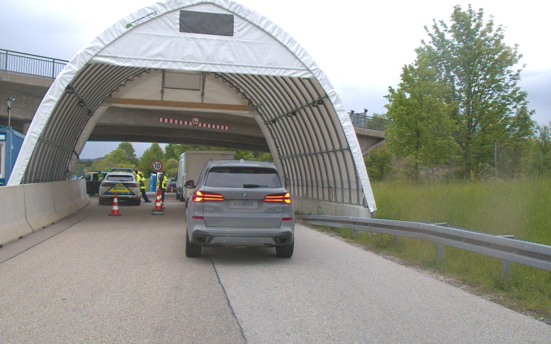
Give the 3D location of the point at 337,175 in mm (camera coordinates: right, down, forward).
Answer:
(2271, 126, 19846)

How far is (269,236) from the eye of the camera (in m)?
9.11

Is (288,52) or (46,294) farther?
(288,52)

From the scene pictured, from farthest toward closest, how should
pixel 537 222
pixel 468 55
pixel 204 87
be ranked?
pixel 468 55, pixel 204 87, pixel 537 222

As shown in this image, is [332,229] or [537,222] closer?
[537,222]

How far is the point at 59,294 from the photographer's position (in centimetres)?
669

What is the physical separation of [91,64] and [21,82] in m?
16.9

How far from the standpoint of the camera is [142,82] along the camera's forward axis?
2525cm

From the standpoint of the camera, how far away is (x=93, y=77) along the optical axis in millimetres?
18918

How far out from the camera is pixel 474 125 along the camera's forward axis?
33.0 m

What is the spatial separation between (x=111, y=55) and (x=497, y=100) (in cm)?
2492

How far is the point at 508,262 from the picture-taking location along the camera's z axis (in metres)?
8.14

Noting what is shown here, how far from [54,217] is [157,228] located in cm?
347

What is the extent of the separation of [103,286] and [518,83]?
30208mm

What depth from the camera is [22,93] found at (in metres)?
31.5

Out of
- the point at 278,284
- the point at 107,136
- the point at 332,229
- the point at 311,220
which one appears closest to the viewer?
the point at 278,284

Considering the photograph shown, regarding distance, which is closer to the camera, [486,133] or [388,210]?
[388,210]

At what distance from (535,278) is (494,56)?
1037 inches

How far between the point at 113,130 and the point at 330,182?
24727 millimetres

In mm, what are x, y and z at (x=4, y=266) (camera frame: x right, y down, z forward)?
(-4367, 1457, 8659)

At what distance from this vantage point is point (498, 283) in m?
7.89

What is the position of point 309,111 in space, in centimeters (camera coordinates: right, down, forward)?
(126, -216, 2023)

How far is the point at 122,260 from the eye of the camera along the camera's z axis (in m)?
9.24
